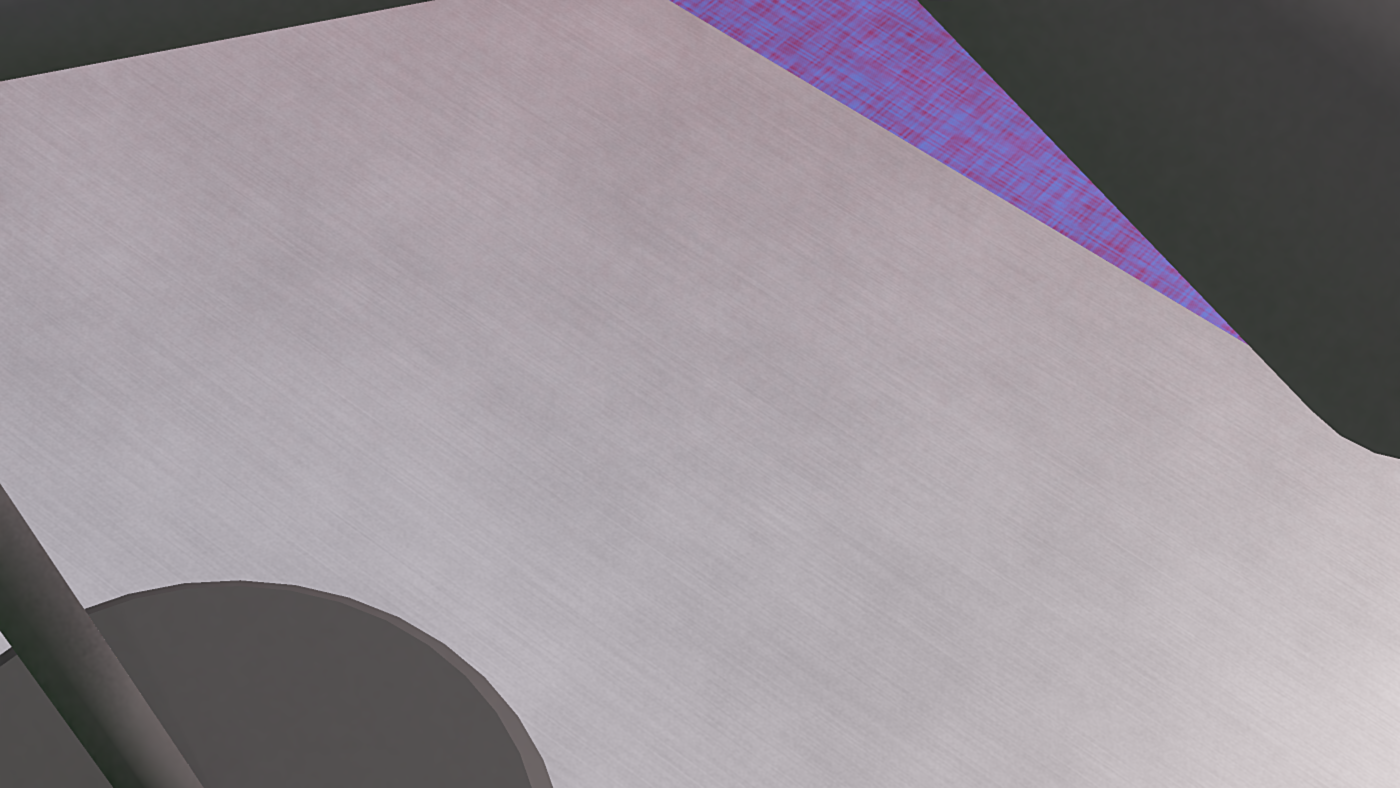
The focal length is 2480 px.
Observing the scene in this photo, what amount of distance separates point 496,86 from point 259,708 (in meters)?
0.193

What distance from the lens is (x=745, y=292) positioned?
1.799 feet

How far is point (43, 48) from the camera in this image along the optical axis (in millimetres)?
279

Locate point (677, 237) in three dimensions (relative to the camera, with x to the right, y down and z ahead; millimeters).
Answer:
(-5, -35, 557)

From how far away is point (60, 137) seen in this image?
0.552 m

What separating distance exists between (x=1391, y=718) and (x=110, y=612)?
250mm

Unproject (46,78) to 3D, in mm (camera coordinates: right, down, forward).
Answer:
(-149, -72, 564)

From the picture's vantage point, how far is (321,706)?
1.452ft

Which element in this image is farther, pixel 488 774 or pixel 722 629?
pixel 722 629

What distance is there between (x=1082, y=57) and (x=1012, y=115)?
1597 millimetres

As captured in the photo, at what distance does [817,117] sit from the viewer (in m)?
0.589

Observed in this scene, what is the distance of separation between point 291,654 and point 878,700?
0.114 meters

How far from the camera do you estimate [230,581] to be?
1.519 feet

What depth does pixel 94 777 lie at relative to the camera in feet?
1.402

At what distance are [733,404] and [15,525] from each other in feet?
0.672

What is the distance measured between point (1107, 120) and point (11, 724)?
24.4 centimetres

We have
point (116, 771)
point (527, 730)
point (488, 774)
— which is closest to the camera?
point (116, 771)

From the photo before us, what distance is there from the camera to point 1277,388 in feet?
1.804

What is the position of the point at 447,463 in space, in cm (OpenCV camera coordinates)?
(-5.2, 1.4, 50.6)

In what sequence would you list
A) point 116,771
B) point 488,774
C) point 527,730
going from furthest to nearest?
1. point 527,730
2. point 488,774
3. point 116,771

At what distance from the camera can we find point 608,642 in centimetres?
48.2
